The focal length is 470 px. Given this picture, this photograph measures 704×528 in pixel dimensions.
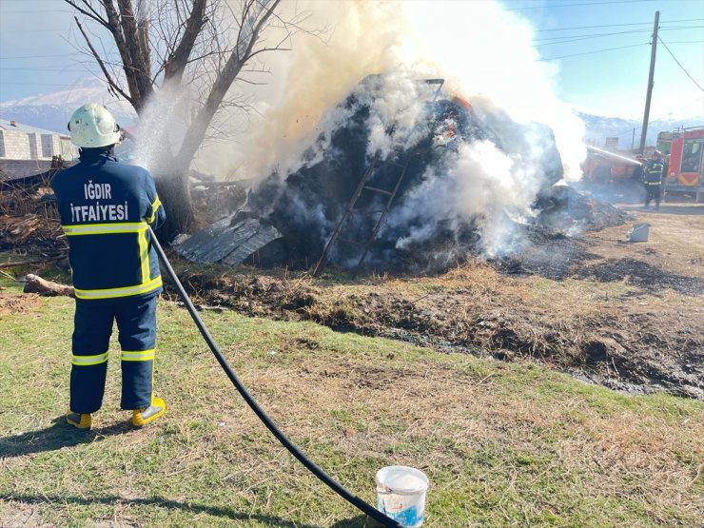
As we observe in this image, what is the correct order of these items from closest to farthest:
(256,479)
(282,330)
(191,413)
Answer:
(256,479)
(191,413)
(282,330)

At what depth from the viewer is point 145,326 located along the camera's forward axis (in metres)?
3.38

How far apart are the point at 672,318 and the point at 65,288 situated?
26.4 feet

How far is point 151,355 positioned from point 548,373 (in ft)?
11.5

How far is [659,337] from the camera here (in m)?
5.17

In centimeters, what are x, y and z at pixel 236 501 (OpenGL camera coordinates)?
(-66, -137, -271)

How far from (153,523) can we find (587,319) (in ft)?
16.7

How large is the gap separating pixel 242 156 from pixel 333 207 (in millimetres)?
7066

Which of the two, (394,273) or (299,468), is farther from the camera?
(394,273)

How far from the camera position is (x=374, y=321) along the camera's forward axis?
583 centimetres

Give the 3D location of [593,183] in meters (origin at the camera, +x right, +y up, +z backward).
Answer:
(13.57, 4.55, -26.58)

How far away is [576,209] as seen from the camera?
1372 cm

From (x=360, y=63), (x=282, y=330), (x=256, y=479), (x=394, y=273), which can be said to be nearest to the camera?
(x=256, y=479)

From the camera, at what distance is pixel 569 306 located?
625cm

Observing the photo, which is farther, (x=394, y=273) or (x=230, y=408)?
(x=394, y=273)

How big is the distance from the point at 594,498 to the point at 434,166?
22.6 ft

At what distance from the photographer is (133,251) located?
131 inches

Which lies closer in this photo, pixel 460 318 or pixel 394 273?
pixel 460 318

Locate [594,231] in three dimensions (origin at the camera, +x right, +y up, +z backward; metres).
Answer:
(6.46, 0.86, -12.59)

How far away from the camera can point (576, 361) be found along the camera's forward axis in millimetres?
4848

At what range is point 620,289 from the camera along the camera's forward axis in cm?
720

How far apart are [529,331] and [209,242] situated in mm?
6023

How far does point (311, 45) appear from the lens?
1196 cm
